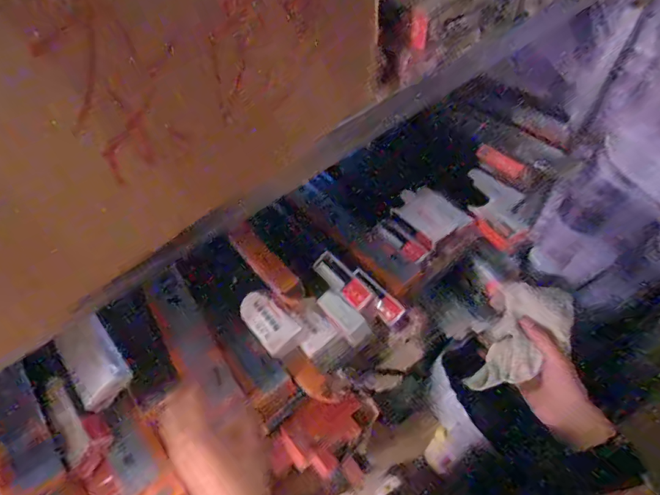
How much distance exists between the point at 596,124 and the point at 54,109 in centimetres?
71.3

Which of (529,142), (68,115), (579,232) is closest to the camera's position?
(68,115)

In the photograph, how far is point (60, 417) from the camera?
36.4 centimetres

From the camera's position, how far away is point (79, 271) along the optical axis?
16.06 inches

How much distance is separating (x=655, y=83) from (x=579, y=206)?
23.0 cm

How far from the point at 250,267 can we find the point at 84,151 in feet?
0.701

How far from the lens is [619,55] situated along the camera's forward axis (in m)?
0.545

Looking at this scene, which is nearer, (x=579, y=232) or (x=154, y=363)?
(x=154, y=363)

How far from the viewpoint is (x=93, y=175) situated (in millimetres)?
417

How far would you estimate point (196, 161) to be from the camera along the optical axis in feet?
1.534

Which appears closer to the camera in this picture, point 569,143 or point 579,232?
point 569,143

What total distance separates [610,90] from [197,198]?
22.77 inches

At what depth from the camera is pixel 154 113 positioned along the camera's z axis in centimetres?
44.6

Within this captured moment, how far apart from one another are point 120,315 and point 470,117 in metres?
0.555

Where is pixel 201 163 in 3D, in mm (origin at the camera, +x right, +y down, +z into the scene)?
(-153, -100, 472)

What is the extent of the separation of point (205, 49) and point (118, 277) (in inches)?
10.84

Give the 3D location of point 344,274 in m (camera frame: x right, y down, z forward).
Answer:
(0.016, 0.030, 0.463)

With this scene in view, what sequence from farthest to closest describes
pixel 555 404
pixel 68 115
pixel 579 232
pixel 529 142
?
1. pixel 579 232
2. pixel 529 142
3. pixel 555 404
4. pixel 68 115

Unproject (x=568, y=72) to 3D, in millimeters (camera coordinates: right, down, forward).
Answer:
(352, -260, 624)

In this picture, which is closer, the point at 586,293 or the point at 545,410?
the point at 545,410

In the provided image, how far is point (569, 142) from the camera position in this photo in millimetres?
663

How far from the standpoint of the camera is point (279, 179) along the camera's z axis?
0.523 meters

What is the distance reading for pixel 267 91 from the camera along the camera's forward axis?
1.639 feet
